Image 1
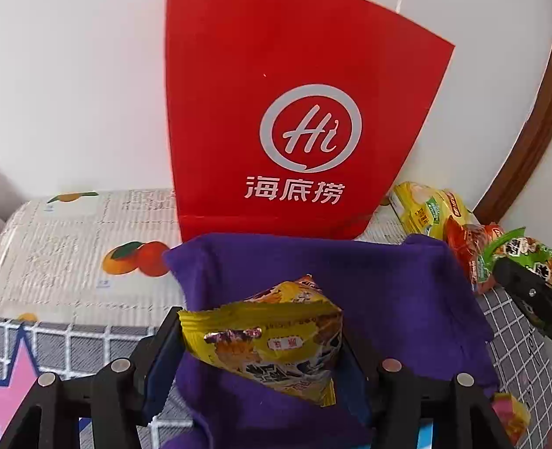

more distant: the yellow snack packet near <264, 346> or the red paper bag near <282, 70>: red paper bag
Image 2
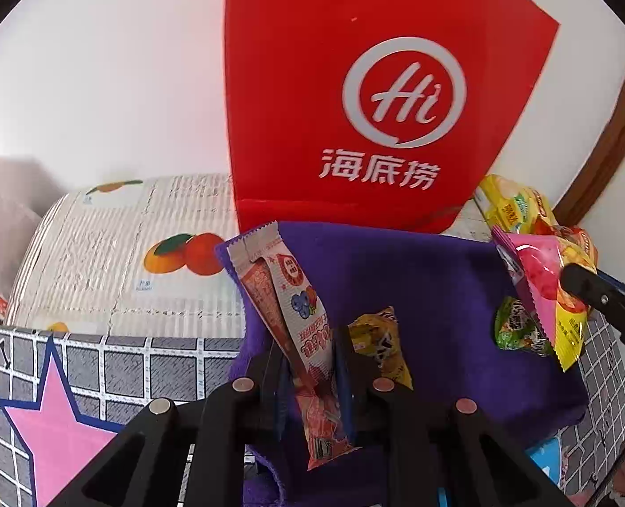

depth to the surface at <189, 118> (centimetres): 24.7
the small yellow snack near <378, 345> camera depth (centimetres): 14.2
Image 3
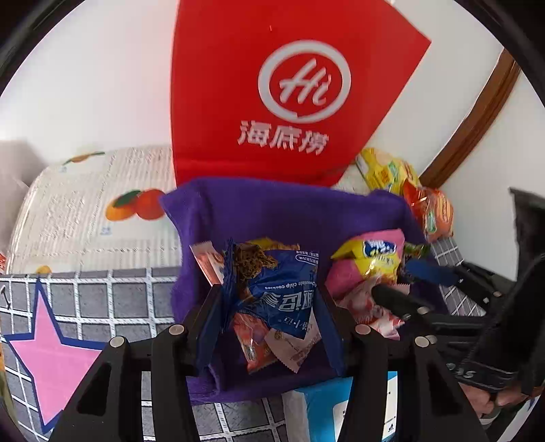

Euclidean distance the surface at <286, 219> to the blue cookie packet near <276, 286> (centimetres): 14.8
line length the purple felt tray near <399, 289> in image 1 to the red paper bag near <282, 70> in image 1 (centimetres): 26.9
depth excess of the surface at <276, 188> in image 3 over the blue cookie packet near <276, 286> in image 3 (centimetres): 13.0
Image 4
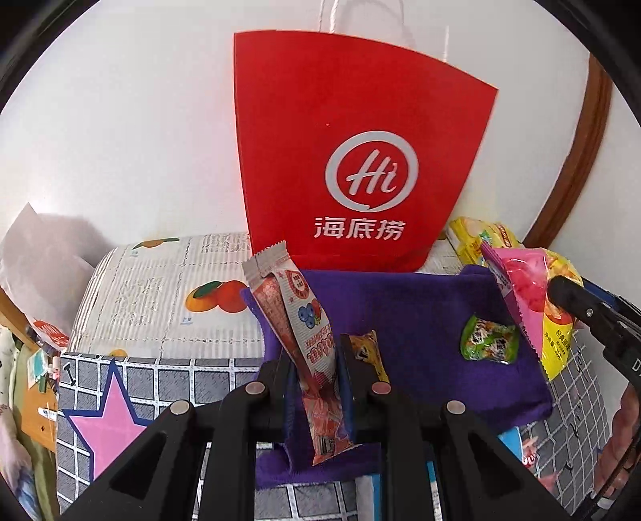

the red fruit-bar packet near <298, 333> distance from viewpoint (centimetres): 9.0
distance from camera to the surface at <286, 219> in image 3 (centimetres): 24.4
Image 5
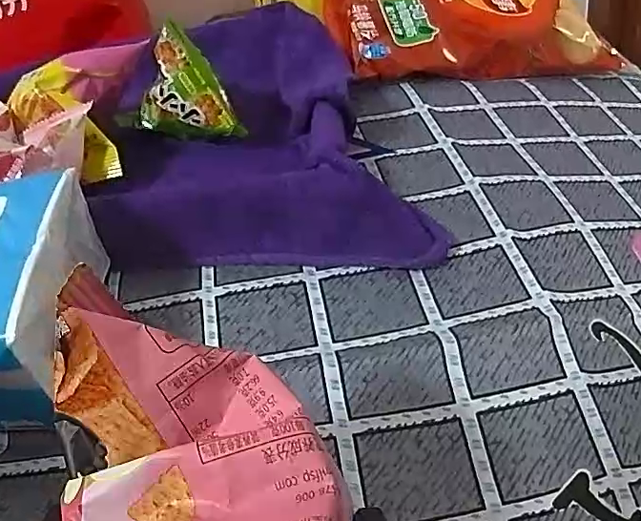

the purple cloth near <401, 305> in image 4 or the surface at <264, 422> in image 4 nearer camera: surface at <264, 422> in image 4
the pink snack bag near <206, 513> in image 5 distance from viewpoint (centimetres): 8.7
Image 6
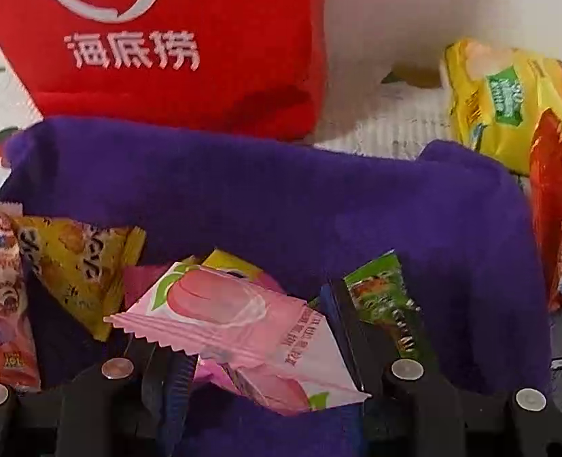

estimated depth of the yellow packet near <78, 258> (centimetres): 21.0
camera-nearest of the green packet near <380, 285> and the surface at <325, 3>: green packet near <380, 285>
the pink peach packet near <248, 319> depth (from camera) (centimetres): 9.3
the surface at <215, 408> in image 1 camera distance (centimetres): 16.5
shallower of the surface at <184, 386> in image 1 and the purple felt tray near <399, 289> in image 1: surface at <184, 386> in image 1
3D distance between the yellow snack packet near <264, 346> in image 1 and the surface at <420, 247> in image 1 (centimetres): 30.8
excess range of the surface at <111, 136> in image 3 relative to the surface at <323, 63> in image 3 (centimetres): 10.2
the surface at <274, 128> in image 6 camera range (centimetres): 27.1
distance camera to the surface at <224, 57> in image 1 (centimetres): 15.0
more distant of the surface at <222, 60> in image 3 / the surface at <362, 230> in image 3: surface at <362, 230> in image 3
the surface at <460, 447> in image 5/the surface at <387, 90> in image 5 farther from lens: surface at <387, 90> in image 5
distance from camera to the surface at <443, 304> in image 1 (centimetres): 29.2
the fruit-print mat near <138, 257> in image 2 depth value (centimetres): 22.3
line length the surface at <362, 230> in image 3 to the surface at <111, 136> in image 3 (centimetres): 40.3
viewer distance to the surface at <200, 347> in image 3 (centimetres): 6.8
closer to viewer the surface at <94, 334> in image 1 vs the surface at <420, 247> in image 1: surface at <94, 334> in image 1
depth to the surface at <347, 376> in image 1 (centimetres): 7.9
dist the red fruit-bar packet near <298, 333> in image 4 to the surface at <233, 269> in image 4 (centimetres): 25.3
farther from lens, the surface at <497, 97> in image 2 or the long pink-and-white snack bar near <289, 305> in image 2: surface at <497, 97> in image 2
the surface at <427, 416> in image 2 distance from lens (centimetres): 6.4
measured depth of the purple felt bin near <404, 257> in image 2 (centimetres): 23.7
